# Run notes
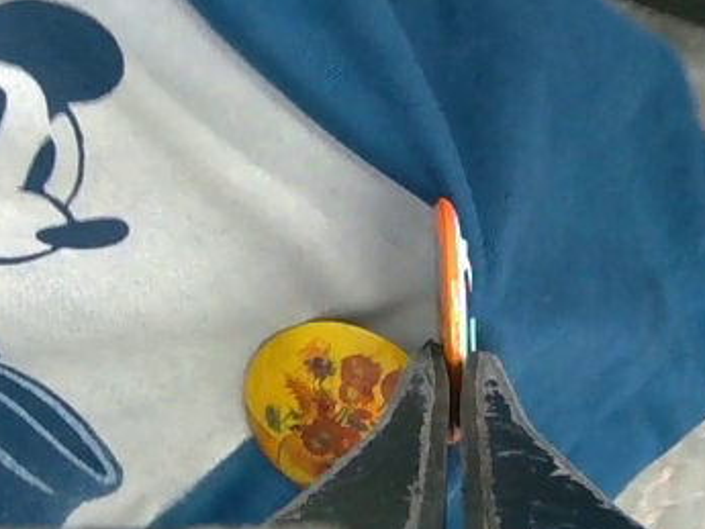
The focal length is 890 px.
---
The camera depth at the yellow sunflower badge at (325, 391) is 189 millimetres.
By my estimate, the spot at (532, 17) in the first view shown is 242 millimetres from the camera.
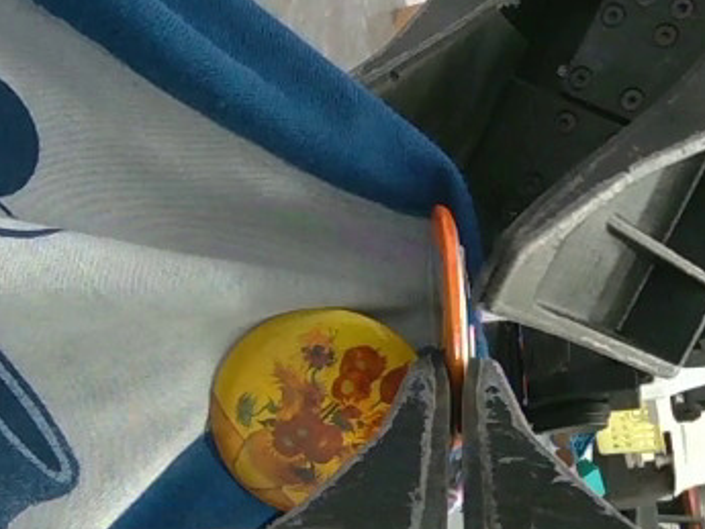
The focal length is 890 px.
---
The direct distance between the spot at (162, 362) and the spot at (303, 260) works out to 39 millimetres.
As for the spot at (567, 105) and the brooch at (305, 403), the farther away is the spot at (567, 105).
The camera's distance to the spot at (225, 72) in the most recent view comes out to 169 millimetres.
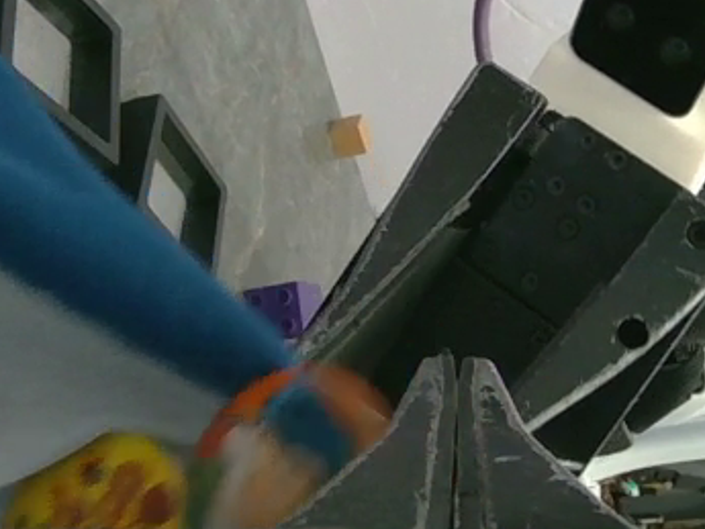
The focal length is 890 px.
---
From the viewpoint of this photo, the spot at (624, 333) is 211 millimetres away.
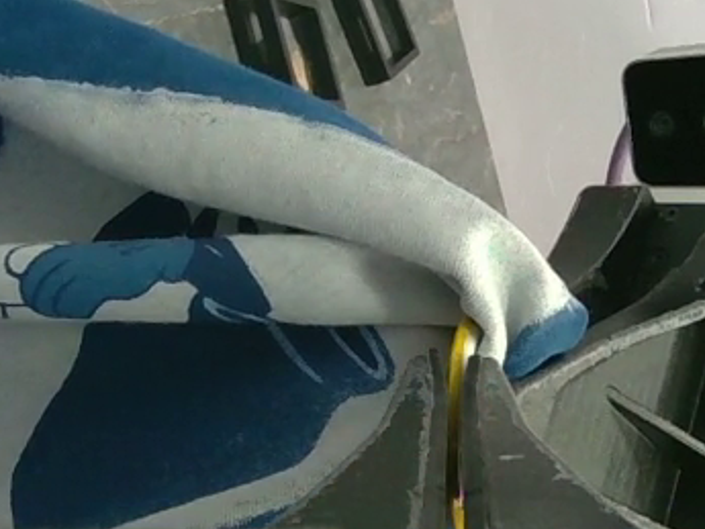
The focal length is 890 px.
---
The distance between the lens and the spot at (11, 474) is 250 millimetres.
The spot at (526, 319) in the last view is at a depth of 158 millimetres.
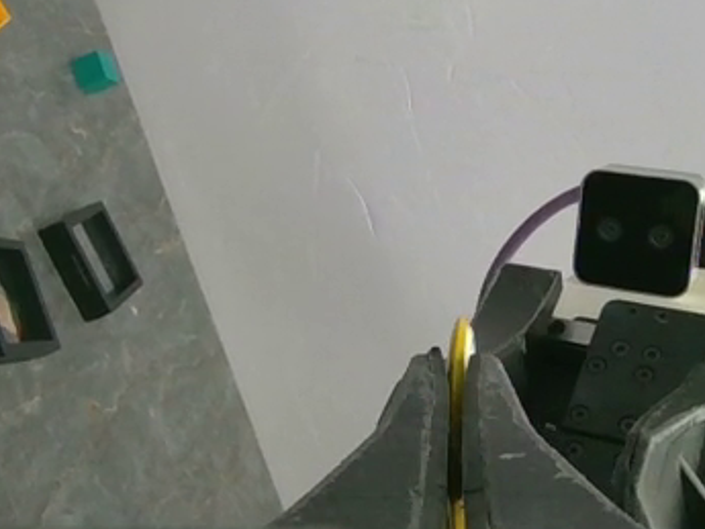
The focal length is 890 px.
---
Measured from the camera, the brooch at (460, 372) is 132 millimetres away.
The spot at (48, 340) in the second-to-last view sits 240 millimetres from the camera.
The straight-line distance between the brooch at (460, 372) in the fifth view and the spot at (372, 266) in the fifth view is 709 millimetres.
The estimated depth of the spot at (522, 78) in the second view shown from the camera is 225 millimetres.
